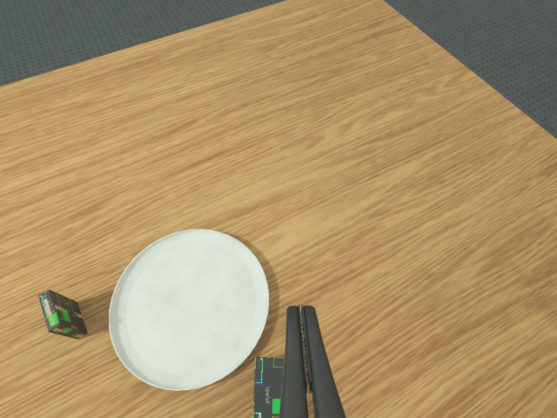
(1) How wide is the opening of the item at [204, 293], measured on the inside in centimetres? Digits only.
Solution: 19.3
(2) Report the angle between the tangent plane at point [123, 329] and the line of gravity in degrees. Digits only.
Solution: 70
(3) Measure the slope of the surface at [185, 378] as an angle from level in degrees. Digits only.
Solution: 20
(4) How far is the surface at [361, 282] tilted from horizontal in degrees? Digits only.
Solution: 0
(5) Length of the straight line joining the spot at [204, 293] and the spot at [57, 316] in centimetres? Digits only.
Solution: 15.7
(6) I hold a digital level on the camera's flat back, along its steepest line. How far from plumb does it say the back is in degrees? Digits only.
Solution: 61
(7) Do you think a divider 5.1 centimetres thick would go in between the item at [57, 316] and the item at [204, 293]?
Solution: no
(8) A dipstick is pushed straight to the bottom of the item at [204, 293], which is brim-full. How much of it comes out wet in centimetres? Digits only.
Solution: 1.1
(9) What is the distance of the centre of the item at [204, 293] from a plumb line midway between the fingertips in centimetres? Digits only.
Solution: 13.2
